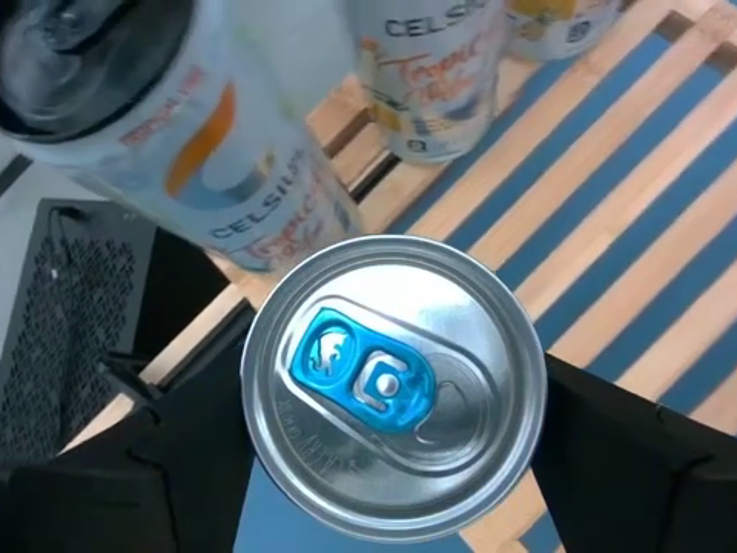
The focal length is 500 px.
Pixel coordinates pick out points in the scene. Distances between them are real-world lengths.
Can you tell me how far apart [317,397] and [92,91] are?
73 millimetres

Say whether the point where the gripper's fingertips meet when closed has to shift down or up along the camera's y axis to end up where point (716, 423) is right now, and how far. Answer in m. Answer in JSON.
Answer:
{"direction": "down", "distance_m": 0.039}

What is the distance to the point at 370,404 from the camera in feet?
0.283

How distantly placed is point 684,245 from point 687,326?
1.33 inches

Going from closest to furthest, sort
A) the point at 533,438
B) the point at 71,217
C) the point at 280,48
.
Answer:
the point at 533,438 → the point at 71,217 → the point at 280,48

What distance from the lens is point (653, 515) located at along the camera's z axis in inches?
2.59

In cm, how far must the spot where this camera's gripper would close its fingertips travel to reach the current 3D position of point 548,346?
13.4

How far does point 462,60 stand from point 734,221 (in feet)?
0.465

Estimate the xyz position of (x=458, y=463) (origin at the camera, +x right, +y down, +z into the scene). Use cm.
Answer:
(1.5, 3.2, 8.5)

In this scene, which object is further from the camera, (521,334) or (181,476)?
(521,334)

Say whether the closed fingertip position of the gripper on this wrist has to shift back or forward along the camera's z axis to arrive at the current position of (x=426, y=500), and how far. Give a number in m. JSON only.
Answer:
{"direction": "back", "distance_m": 0.025}

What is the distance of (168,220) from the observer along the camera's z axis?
12.7 cm

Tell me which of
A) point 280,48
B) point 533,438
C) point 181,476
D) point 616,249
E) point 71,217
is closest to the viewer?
point 181,476

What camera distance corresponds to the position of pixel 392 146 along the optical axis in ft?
0.732

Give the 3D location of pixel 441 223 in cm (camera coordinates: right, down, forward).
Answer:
(3.3, -2.4, 23.3)

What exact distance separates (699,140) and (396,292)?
196mm

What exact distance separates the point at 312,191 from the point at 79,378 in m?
0.693

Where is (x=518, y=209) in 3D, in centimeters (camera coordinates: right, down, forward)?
(6.7, -3.0, 22.7)

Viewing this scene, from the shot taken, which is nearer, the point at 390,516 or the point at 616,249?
the point at 390,516

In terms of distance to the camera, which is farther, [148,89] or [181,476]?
[148,89]

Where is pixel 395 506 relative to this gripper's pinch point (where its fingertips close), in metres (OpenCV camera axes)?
(0.001, 0.019, -0.025)

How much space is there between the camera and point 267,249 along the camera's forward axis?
0.521 feet

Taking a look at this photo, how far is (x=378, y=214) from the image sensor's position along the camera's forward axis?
239mm

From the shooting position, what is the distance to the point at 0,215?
154.0 centimetres

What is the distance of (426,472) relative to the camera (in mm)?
85

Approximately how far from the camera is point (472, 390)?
0.087m

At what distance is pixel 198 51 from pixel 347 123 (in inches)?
6.34
